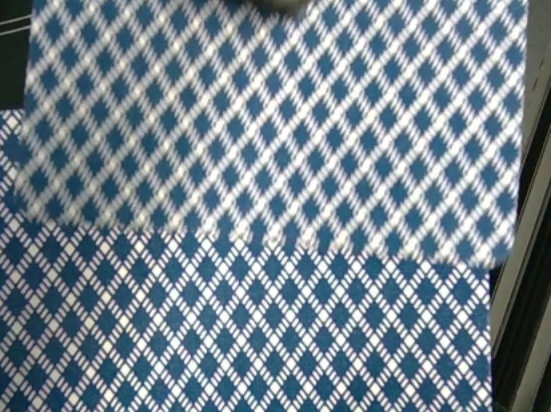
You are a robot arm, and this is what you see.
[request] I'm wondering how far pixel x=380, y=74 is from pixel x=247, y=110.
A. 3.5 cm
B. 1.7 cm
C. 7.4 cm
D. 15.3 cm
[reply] B
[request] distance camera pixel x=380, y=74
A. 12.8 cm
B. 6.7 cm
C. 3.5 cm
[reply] B
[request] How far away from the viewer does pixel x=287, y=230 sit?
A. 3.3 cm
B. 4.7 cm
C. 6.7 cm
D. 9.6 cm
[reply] C
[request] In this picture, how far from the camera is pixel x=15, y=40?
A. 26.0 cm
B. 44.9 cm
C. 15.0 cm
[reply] A
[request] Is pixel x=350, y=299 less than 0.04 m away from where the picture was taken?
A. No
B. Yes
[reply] A
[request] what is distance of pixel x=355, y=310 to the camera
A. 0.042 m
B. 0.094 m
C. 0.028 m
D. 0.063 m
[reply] D
